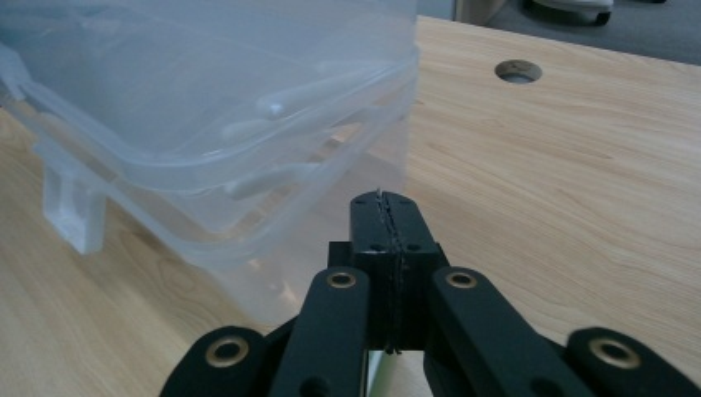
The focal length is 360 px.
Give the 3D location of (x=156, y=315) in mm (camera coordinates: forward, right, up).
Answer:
(254, -138, -83)

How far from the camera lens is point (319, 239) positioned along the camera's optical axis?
0.924 ft

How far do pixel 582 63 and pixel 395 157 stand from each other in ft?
0.83

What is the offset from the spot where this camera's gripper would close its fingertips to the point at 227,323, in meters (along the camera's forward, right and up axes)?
(0.132, -0.092, -0.079)

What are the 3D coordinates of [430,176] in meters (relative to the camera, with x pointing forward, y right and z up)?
(0.314, 0.071, 0.019)

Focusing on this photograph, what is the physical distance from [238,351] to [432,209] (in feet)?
0.81

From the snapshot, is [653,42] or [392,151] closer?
[392,151]

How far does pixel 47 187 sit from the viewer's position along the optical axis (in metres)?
0.25

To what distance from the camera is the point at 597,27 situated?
156.0cm

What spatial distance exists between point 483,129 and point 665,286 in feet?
0.61

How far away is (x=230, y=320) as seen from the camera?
0.25m

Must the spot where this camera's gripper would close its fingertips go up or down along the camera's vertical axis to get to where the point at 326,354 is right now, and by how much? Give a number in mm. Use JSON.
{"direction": "down", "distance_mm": 17}

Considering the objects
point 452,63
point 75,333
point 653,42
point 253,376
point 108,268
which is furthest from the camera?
point 653,42

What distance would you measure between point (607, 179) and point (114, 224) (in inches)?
16.54

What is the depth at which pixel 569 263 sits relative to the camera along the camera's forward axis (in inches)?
9.69

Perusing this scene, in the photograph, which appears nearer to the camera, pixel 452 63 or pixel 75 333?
pixel 75 333

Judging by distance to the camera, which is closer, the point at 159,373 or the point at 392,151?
the point at 159,373

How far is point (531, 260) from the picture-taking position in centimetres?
25.1

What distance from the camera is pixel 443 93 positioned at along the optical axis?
0.39 m

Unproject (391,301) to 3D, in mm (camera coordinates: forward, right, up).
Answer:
(84, 10, -24)

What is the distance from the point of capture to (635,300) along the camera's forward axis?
225 millimetres

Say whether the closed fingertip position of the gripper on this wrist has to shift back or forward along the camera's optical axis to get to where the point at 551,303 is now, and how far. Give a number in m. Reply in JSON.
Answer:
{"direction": "forward", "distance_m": 0.117}

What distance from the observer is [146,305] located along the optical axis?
0.26 metres

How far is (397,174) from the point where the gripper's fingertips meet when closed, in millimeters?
211

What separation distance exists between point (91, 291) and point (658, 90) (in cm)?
54.1

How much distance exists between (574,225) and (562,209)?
0.054ft

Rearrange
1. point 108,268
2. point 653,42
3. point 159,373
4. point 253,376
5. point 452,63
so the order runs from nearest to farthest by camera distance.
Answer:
point 253,376 < point 159,373 < point 108,268 < point 452,63 < point 653,42
